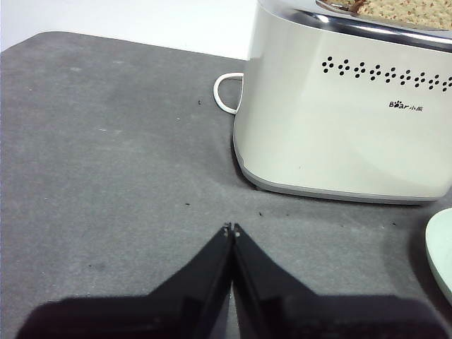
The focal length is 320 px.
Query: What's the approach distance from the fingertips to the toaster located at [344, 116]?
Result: 16.5 centimetres
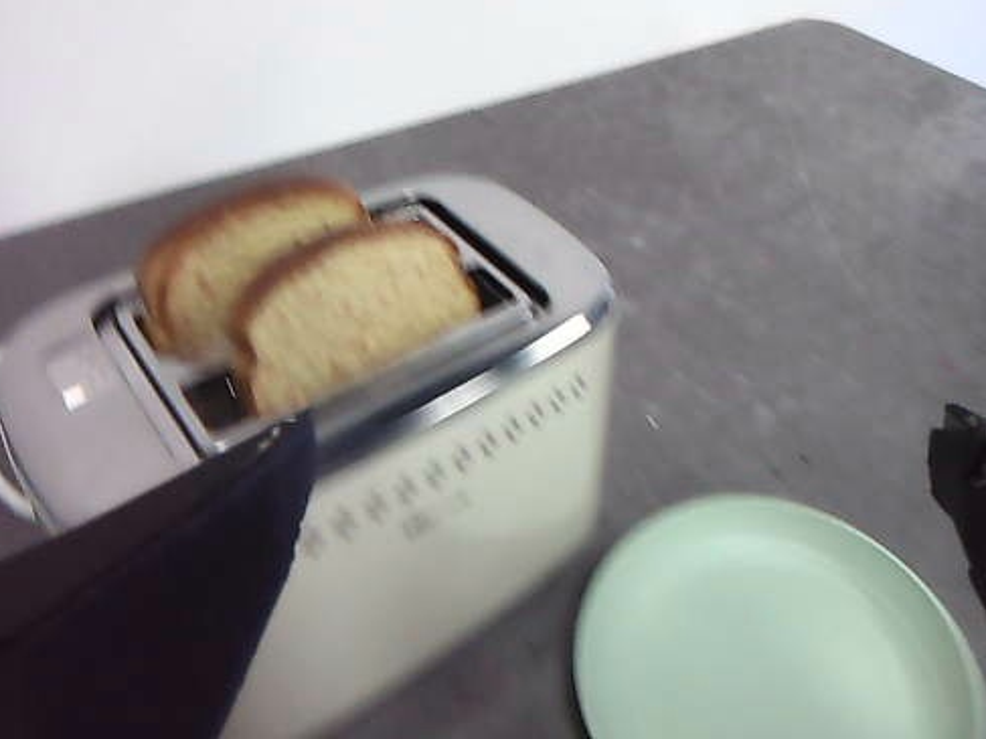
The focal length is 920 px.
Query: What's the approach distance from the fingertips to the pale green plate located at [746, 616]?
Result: 28.3 centimetres
